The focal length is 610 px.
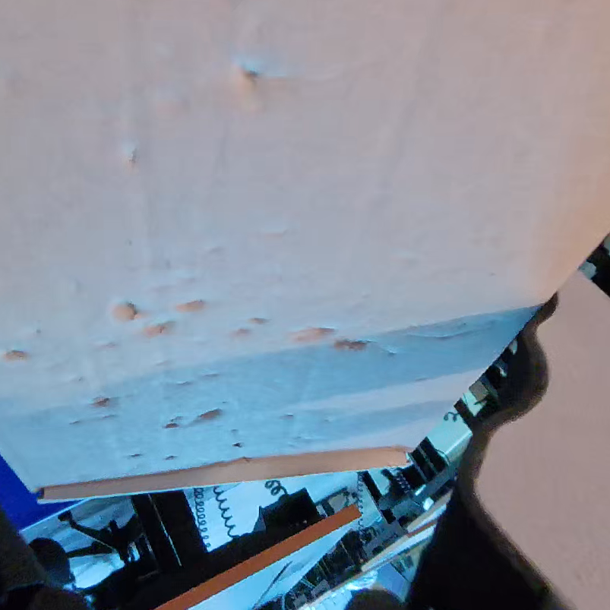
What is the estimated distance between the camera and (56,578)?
153.3 cm

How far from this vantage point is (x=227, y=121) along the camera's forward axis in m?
0.06

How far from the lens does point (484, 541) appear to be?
0.07 m

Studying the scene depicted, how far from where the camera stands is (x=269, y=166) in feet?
0.23

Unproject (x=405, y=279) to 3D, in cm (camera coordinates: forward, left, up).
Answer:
(9.5, -1.4, 0.4)

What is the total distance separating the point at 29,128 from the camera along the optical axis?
2.25 inches

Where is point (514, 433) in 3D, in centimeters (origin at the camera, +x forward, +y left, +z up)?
(8.5, -2.6, -1.6)

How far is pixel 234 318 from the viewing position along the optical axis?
0.10 metres

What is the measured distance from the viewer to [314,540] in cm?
140.2

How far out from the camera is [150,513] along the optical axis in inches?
70.81

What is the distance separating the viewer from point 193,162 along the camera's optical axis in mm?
66

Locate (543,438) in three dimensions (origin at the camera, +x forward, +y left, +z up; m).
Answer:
(0.085, -0.029, -0.017)
